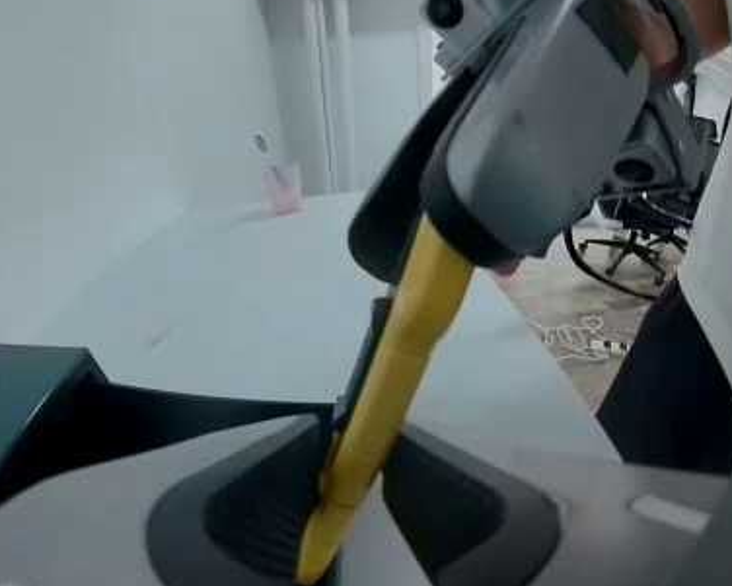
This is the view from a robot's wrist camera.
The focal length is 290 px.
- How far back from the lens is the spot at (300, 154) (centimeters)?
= 166.2
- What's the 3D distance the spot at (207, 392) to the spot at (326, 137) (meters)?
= 1.668
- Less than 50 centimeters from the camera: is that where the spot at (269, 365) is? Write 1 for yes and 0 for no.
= 1
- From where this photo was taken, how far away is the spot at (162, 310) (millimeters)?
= 289
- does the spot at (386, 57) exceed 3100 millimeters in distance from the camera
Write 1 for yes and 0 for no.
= 0
